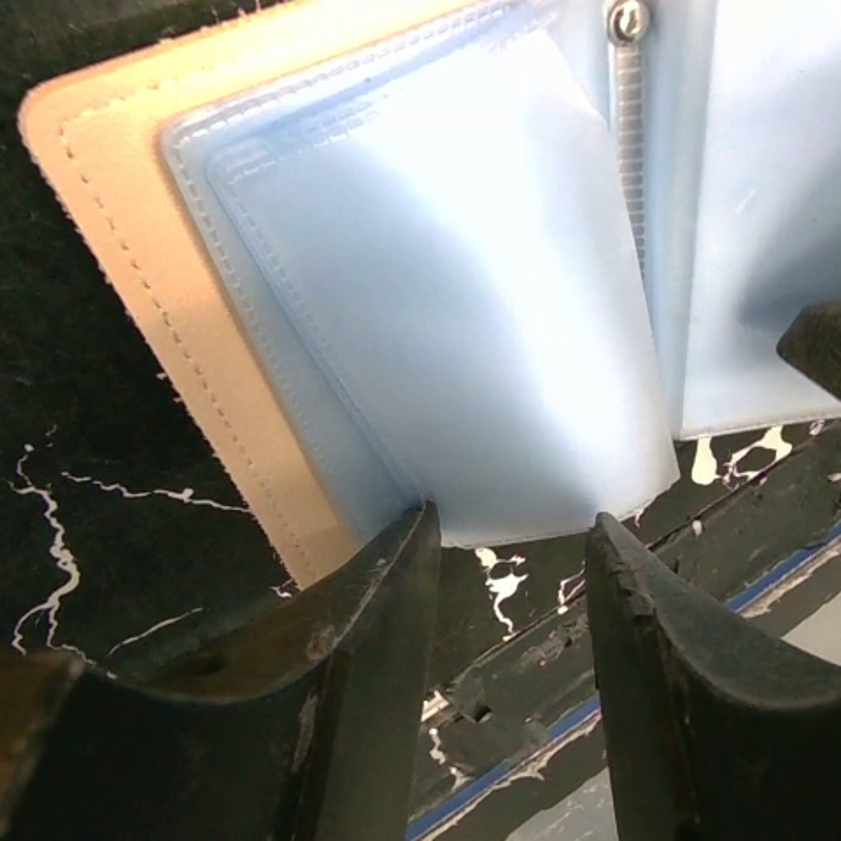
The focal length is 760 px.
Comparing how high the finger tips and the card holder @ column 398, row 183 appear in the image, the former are lower.
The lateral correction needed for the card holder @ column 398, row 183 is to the left.
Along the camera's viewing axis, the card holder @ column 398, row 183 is 10 centimeters out.
